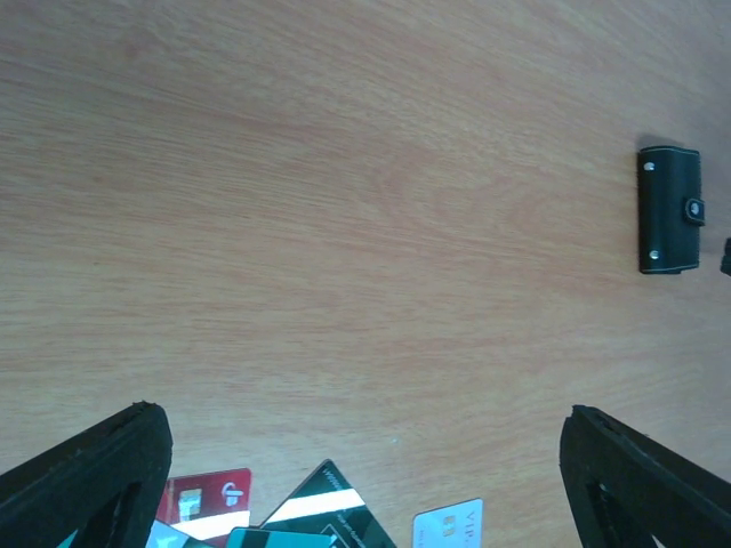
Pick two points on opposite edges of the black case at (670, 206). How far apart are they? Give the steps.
Actual size ≈ 10.5 cm
Edge pixels: (670, 146), (672, 273)
Size in the image = √((672 - 670)² + (273 - 146)²) = 127 px
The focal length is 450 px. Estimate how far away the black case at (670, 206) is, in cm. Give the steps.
Distance = focal length · actual size / size in the image = 450 · 10.5 / 127 = 37.2 cm
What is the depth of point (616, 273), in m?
0.356
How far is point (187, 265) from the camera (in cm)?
19.2
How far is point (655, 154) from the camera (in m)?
0.365
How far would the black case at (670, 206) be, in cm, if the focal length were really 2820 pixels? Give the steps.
Distance = focal length · actual size / size in the image = 2820 · 10.5 / 127 = 233.1 cm
